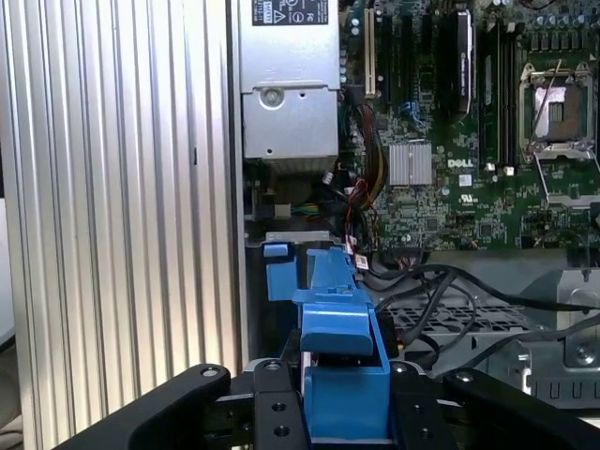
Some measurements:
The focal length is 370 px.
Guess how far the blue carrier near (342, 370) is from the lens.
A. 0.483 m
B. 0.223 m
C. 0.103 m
C
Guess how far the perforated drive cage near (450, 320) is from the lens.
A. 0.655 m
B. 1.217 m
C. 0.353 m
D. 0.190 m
C
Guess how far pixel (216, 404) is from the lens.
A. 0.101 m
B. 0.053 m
A
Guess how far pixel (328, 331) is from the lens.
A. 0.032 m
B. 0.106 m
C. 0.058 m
B
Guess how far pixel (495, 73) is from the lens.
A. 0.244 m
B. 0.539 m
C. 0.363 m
C
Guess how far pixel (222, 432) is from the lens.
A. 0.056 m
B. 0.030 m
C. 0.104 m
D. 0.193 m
C
